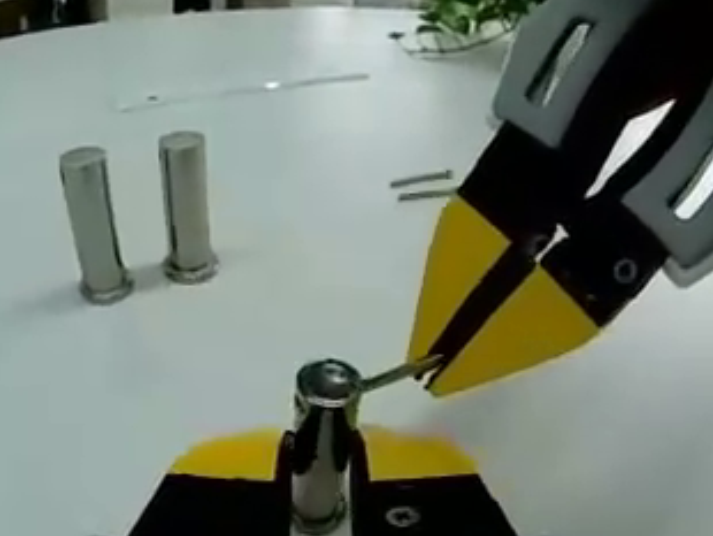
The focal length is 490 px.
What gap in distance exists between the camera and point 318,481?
0.376 feet

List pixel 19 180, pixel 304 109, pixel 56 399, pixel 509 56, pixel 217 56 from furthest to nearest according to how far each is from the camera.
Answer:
pixel 217 56, pixel 304 109, pixel 19 180, pixel 56 399, pixel 509 56

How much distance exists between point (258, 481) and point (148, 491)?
0.07 meters

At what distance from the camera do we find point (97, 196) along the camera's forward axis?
0.17 meters

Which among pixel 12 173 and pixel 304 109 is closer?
pixel 12 173

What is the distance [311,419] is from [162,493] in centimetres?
3.5

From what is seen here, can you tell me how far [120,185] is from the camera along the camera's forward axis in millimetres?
274

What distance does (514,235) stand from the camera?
0.11 m

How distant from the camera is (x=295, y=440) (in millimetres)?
107

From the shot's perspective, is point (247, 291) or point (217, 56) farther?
point (217, 56)

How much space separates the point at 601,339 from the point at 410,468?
161 millimetres

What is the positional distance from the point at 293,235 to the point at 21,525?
0.19 m

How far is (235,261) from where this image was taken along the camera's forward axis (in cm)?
22.8

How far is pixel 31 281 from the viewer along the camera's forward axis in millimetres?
192

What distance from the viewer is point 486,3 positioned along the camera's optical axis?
67.9cm

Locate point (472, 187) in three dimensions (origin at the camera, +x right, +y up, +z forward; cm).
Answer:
(2.8, 1.9, 11.5)

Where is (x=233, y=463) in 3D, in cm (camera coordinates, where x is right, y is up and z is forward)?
(-2.3, -3.9, 8.9)

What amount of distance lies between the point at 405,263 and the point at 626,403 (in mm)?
127

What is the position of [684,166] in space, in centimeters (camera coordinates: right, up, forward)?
(7.0, 1.9, 8.5)

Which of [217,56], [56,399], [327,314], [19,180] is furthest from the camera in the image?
[217,56]

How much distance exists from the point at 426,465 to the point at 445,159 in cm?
30.0

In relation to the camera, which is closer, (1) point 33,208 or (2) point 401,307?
(2) point 401,307

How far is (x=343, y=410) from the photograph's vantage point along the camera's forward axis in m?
0.10
